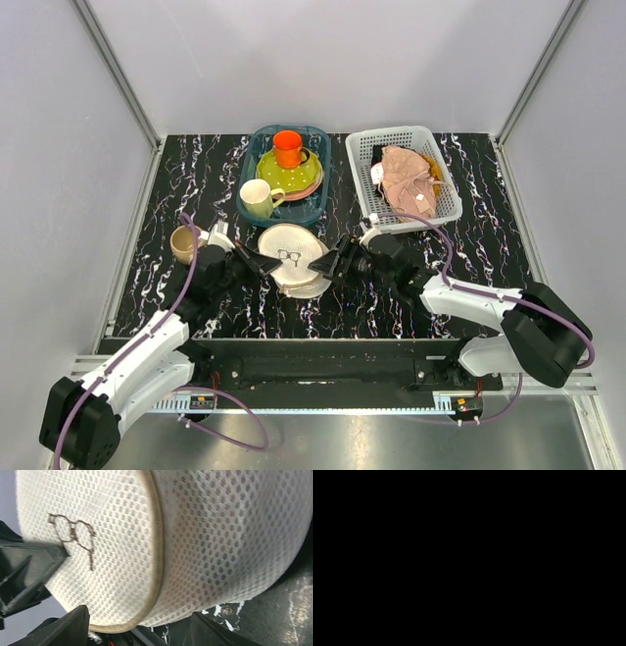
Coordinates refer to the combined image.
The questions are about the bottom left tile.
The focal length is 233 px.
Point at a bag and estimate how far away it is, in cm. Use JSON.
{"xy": [185, 525], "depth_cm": 13.0}
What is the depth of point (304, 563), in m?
0.162
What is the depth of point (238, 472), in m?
0.118
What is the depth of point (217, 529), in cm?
13.0
